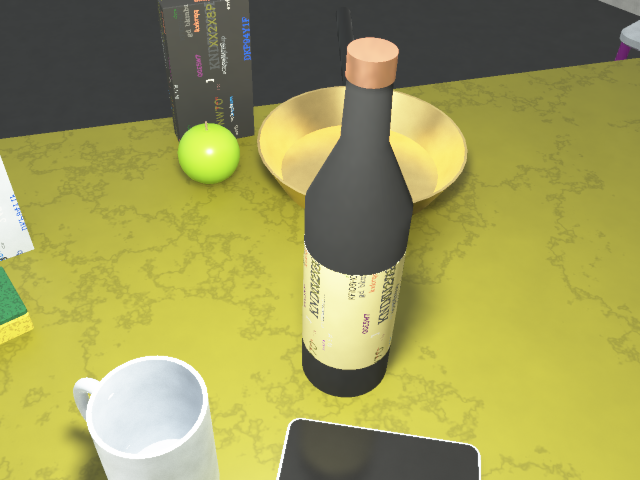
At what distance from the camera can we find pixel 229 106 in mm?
803

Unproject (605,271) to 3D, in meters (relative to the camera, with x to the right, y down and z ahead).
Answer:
(0.294, 0.032, 0.688)

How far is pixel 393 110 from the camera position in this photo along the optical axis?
851 mm

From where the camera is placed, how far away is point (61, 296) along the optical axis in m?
0.641

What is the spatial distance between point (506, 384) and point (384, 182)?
0.831ft

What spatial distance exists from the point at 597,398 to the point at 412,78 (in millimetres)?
2049

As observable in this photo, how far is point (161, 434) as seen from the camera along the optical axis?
52.4 cm

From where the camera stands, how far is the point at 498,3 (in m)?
2.987

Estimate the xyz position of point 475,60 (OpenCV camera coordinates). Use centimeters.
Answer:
(60.4, -69.7, 260.0)

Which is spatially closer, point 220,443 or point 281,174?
point 220,443

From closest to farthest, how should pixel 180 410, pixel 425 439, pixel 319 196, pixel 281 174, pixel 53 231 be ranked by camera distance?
pixel 319 196 → pixel 180 410 → pixel 425 439 → pixel 53 231 → pixel 281 174

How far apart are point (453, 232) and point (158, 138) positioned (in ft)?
1.252

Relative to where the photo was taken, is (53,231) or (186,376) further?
(53,231)

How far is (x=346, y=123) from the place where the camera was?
1.362ft

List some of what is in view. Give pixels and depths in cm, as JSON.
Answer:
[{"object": "bottle", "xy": [356, 235], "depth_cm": 44.1}]

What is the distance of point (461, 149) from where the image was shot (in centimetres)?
76.7

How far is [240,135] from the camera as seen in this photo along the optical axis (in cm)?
83.7

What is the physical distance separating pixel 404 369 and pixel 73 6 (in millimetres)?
2740
